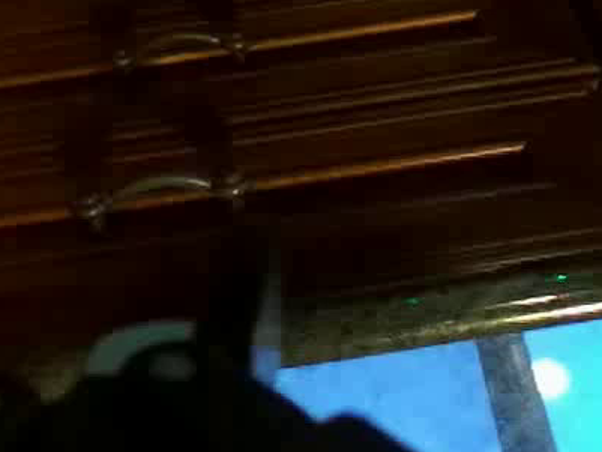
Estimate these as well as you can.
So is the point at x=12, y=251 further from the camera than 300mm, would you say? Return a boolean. True
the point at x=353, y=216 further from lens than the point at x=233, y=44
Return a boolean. False
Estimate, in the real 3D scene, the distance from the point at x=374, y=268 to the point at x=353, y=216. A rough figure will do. Roughly 43mm.
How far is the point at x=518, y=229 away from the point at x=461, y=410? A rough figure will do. Roughly 96mm.
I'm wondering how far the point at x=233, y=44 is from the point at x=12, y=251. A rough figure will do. Roughly 225mm.
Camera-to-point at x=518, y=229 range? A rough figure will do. Roughly 555mm.
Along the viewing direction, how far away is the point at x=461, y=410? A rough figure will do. Roughly 533mm.
